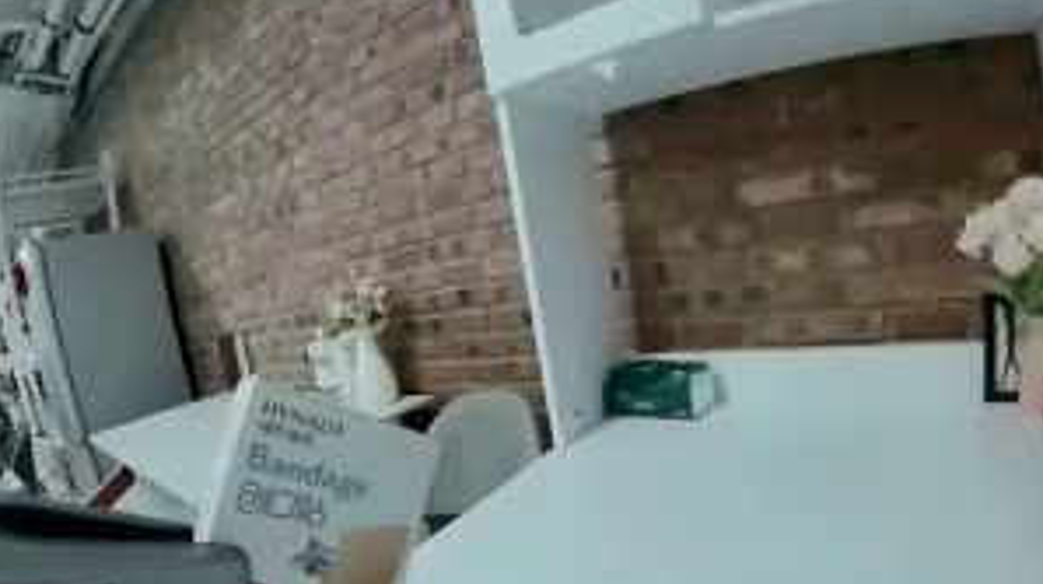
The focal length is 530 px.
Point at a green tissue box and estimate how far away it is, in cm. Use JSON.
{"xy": [652, 386], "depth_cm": 83.5}
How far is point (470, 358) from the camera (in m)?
1.27
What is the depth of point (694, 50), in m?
0.61
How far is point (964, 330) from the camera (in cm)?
71.4
